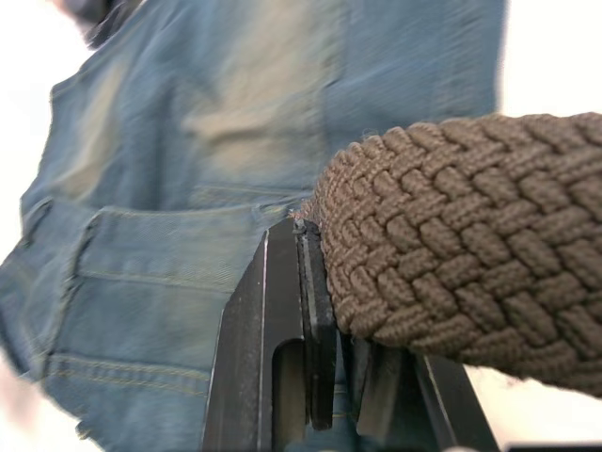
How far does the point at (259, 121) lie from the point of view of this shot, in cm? 23.8cm.
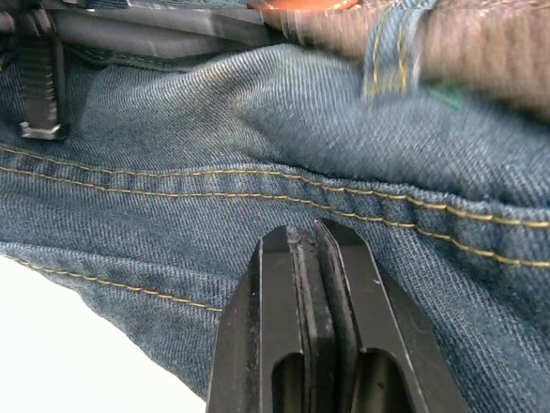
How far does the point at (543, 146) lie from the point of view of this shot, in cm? 7.2cm.
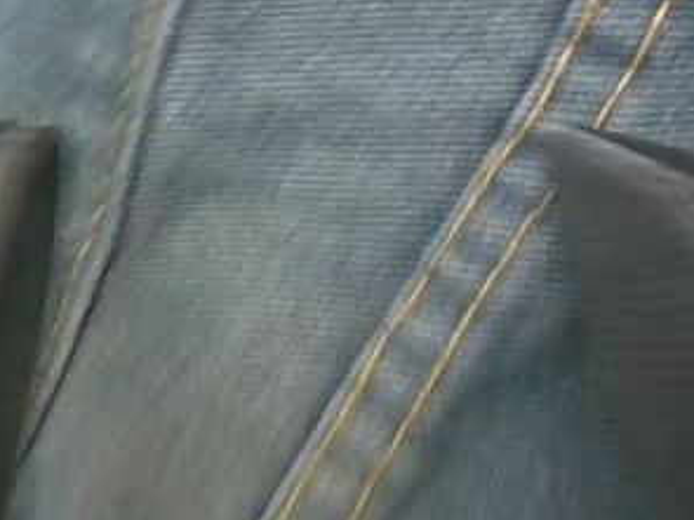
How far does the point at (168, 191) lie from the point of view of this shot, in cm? 11.2cm.
